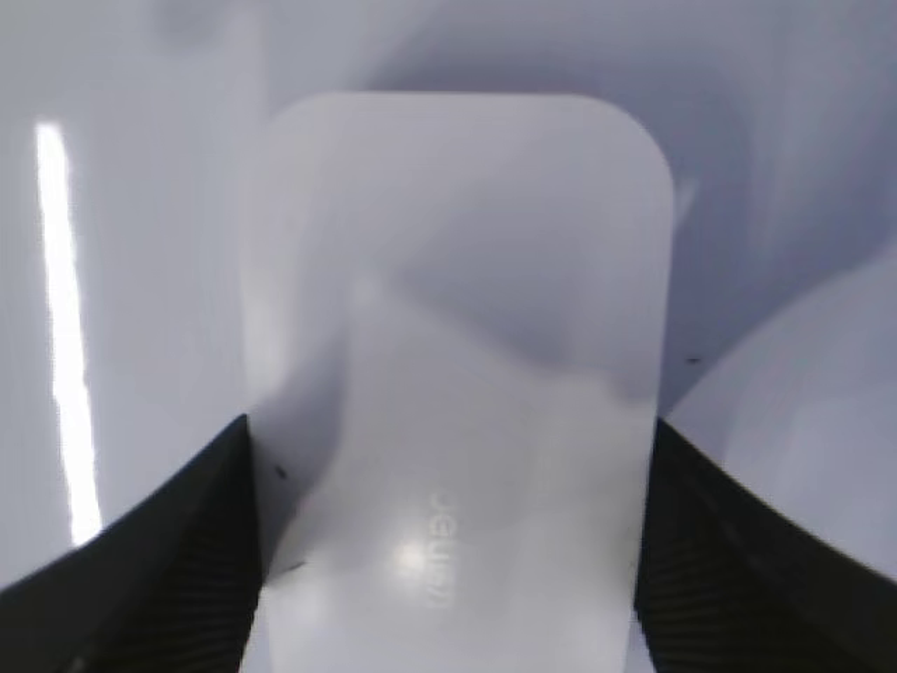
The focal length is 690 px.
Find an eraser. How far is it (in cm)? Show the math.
Position in the image: (457, 393)
Edge pixels: (250, 383), (658, 383)
Span in the image = 658 - 250 = 408 px
Real span ≈ 5.9 cm
Distance from the camera = focal length × real span / span in the image = 690 × 5.9 / 408 = 10.0 cm
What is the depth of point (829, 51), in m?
0.10
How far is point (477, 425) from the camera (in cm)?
10.2
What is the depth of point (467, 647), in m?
0.11
